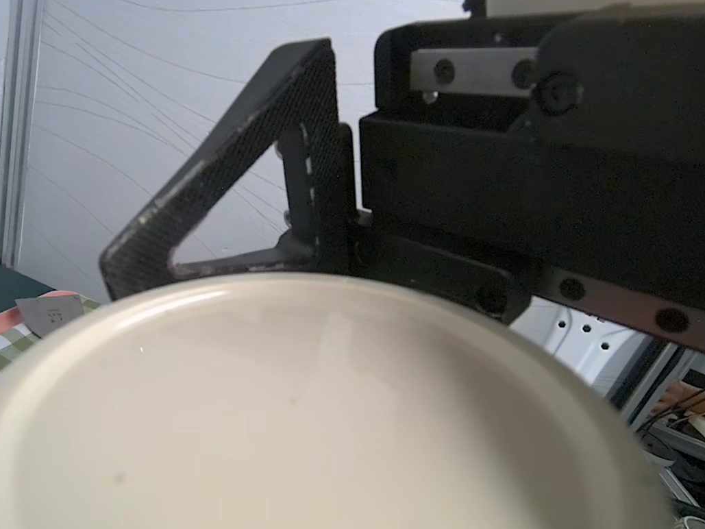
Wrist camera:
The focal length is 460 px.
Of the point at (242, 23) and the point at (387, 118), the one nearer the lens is the point at (387, 118).
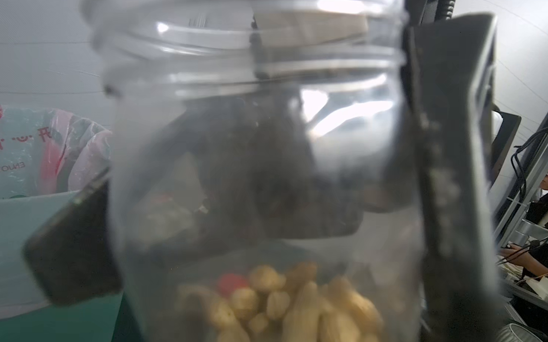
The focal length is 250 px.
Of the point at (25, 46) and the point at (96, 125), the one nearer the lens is the point at (96, 125).
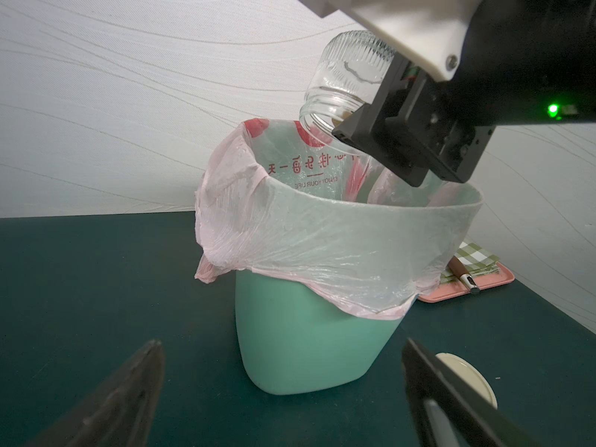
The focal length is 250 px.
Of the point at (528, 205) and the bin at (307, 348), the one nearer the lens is the bin at (307, 348).
